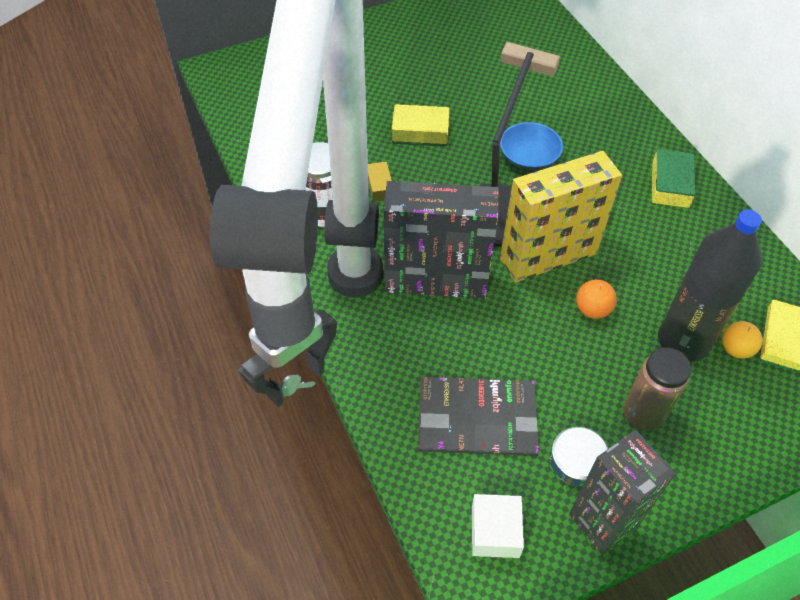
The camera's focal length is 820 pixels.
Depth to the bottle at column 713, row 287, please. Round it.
Approximately 1.2 m

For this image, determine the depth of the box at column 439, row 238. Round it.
Approximately 1.3 m

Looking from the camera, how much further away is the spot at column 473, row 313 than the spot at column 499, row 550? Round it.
Approximately 0.3 m

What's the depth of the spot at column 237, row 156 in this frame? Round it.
Approximately 1.6 m

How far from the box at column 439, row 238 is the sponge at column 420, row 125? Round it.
Approximately 0.4 m

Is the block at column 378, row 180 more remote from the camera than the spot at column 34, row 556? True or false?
False

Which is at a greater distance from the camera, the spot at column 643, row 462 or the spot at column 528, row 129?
The spot at column 528, row 129

